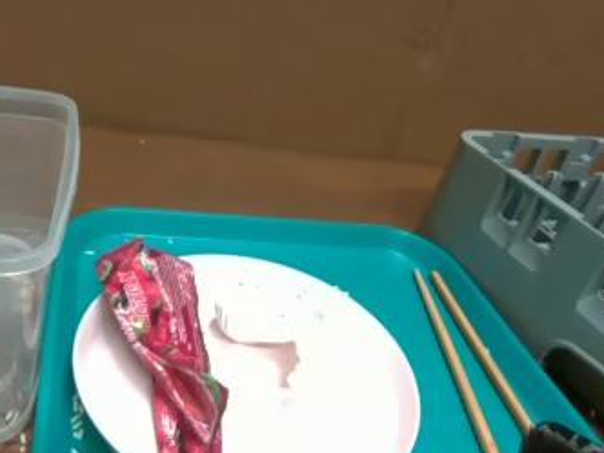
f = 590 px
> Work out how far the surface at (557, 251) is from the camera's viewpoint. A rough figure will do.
41 centimeters
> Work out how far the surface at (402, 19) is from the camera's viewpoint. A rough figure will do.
60 centimeters
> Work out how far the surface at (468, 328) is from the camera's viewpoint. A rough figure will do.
42 centimeters
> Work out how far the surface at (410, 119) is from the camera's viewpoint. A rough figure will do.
66 centimeters
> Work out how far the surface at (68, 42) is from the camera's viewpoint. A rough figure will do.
53 centimeters
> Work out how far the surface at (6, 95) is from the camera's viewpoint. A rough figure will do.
34 centimeters
